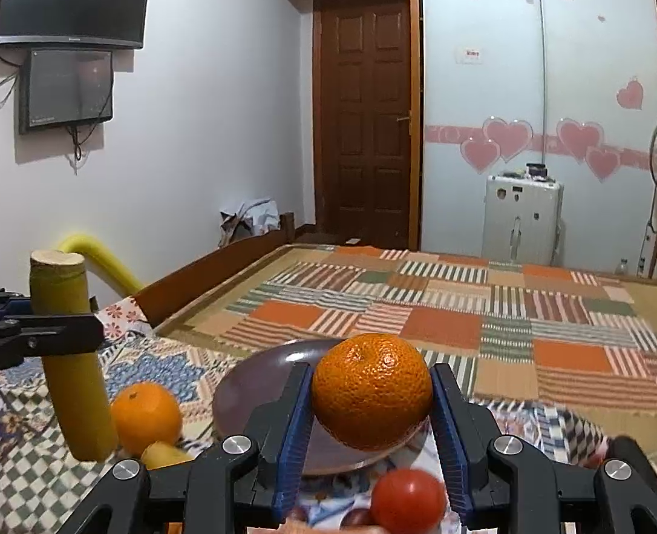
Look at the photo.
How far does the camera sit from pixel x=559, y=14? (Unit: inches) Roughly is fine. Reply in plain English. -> Pixel x=559, y=14 has a depth from the camera of 56 inches.
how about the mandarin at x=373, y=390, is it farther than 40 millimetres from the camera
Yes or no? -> yes
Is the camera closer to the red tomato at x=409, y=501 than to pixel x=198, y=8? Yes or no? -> yes
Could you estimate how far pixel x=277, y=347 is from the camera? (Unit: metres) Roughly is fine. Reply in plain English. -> The estimated depth of pixel x=277, y=347 from the camera is 0.40 metres.
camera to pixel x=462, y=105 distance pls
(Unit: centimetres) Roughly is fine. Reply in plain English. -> The z-distance from the camera to pixel x=462, y=105 is 187 centimetres.
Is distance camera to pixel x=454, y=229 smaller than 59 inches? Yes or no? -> no
